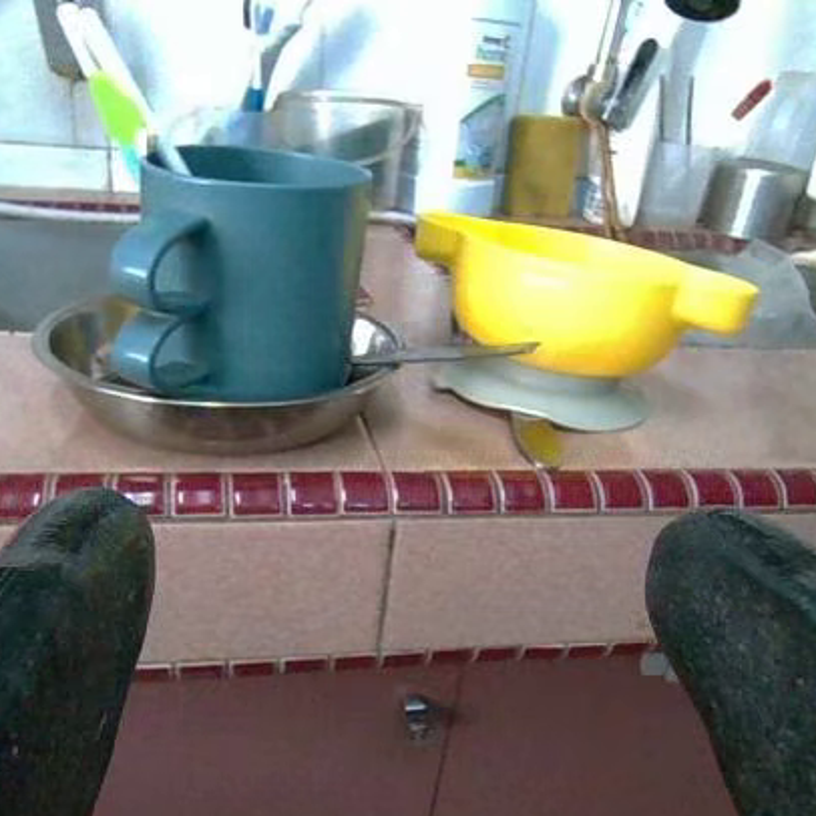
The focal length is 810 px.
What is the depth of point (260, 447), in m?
0.293
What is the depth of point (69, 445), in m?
0.297
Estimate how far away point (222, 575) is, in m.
0.290
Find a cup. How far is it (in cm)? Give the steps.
Pixel: (240, 262)
Edge pixels: (114, 261), (356, 288)
Apparent size = √((356 - 114)² + (288 - 261)²) = 244 px
Physical size ≈ 8.4 cm
Distance = focal length · physical size / apparent size = 810 · 8.4 / 244 = 27.9 cm
